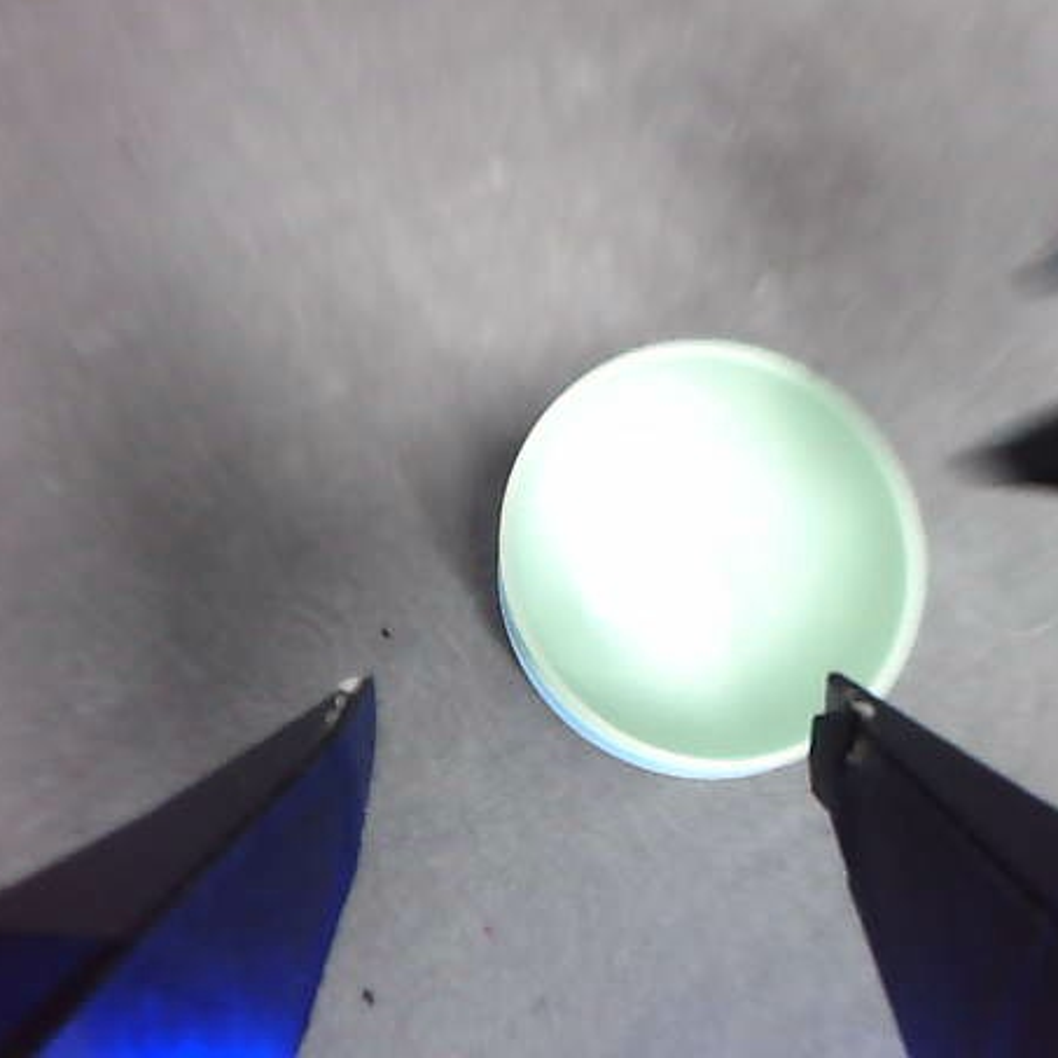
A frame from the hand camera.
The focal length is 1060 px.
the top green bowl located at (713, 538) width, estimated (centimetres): 14
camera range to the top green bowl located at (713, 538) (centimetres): 41
